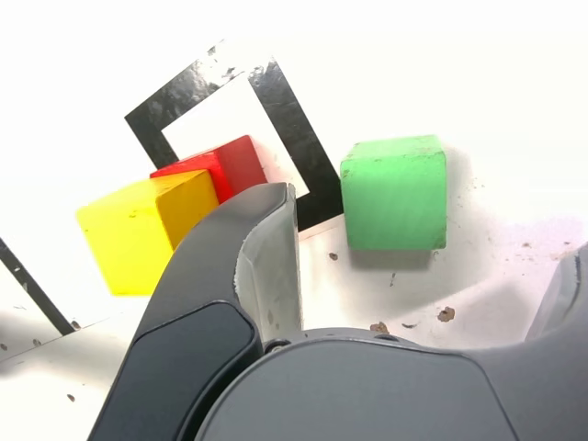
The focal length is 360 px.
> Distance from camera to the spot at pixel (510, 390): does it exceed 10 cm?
no
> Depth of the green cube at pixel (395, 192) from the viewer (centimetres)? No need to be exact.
about 14 cm
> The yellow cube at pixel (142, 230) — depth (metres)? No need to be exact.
about 0.13 m
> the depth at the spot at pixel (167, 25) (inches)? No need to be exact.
about 7 in
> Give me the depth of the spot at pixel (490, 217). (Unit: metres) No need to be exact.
about 0.17 m
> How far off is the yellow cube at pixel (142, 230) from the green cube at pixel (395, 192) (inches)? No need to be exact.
about 4 in
